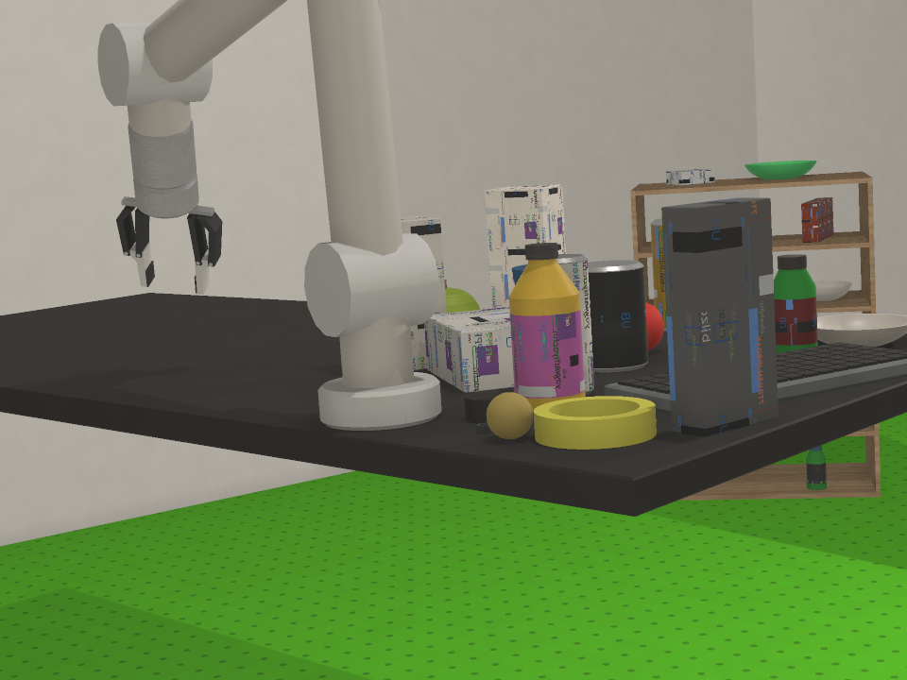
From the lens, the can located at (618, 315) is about 1.57 meters away.
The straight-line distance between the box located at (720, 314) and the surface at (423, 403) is 0.29 meters.
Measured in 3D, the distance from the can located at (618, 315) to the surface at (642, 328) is 0.04 meters.
